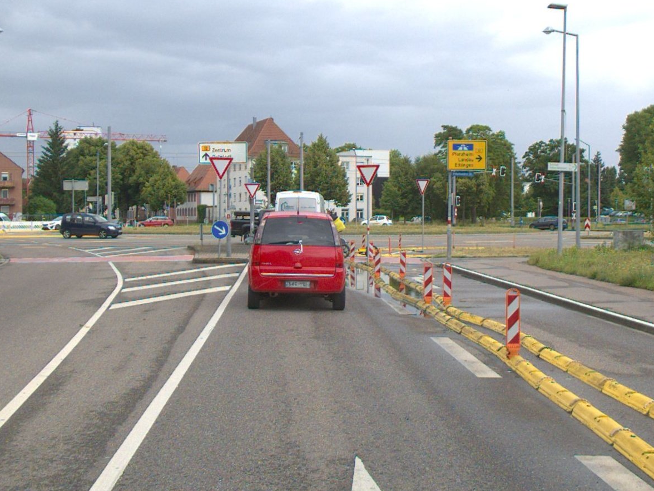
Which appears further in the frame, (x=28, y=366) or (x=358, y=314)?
(x=358, y=314)

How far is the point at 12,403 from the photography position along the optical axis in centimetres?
748

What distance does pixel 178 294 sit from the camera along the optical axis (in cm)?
1784

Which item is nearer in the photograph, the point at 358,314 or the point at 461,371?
the point at 461,371

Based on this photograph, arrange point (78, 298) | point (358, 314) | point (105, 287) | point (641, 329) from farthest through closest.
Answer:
point (105, 287) → point (78, 298) → point (358, 314) → point (641, 329)

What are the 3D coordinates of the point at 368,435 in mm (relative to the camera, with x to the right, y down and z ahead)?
(298, 1294, 6464)

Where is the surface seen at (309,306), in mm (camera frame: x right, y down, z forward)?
(-305, 1008, 15593)

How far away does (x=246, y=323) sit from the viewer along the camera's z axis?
12838 millimetres

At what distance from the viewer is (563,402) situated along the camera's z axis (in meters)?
7.61

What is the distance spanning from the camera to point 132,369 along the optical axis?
9.02 metres

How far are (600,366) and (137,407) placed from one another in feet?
16.0

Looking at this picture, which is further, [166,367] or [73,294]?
[73,294]

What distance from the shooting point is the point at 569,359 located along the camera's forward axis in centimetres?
947

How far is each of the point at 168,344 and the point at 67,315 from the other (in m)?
4.16

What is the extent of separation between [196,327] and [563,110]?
2033 centimetres

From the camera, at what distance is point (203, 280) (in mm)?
21770

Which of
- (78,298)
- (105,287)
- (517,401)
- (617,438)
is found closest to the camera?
(617,438)

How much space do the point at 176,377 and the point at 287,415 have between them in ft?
6.26

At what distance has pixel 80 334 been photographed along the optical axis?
11.9 m

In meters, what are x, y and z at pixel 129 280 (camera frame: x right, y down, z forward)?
(-4.98, 0.84, 22.68)

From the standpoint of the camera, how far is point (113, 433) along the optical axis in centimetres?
623

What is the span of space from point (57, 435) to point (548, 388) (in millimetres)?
4310

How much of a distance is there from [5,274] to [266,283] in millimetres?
14342
